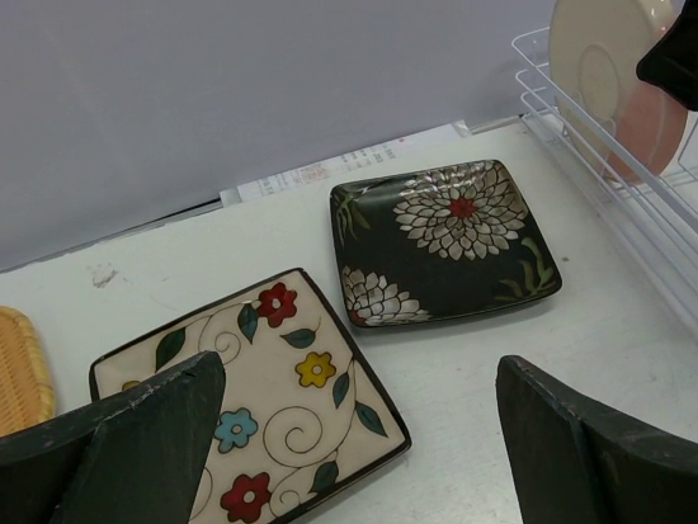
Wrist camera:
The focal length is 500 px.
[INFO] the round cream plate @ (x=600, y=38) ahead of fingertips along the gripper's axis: 386 millimeters
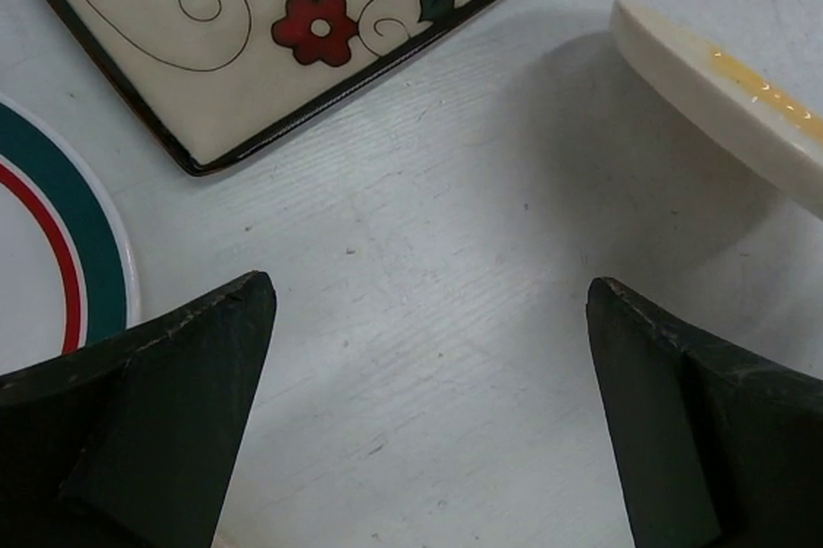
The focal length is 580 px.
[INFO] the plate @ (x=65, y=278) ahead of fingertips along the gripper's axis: 44 millimeters
